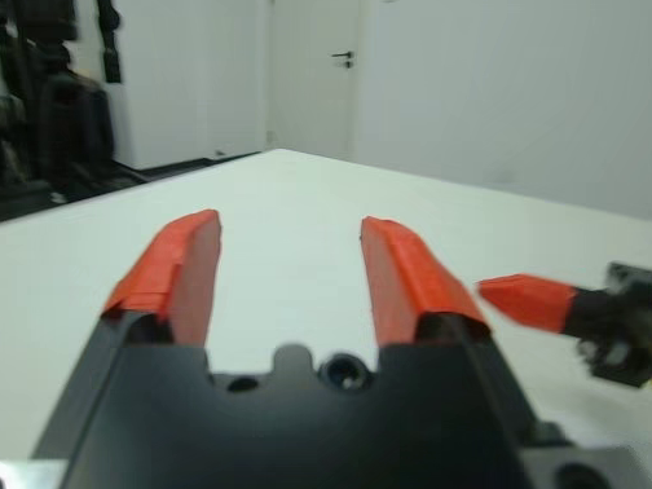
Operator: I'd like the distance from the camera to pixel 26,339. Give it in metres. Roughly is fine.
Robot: 0.3 meters.
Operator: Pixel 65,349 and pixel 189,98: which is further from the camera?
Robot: Pixel 189,98.
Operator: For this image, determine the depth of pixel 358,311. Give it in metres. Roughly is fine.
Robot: 0.4 meters.
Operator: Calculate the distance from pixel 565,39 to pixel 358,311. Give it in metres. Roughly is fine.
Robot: 2.2 meters.
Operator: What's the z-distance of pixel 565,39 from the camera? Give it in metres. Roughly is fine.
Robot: 1.9 meters.
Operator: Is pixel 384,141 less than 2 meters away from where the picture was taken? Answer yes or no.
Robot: No.
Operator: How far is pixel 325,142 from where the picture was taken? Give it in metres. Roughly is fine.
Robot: 2.9 meters.
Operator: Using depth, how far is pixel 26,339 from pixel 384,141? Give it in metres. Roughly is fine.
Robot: 2.5 meters.
